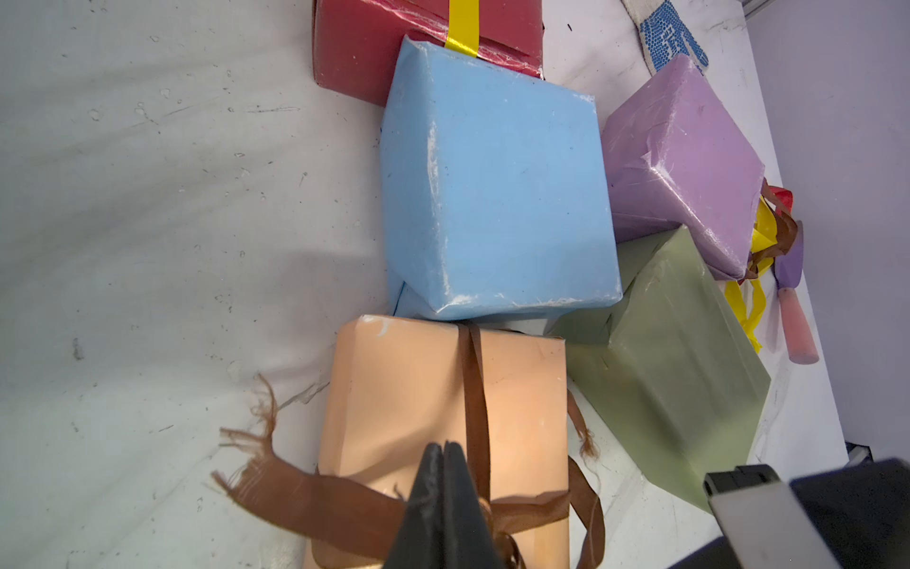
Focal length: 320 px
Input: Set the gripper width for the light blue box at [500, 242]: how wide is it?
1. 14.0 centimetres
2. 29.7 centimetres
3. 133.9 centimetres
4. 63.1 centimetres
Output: 1
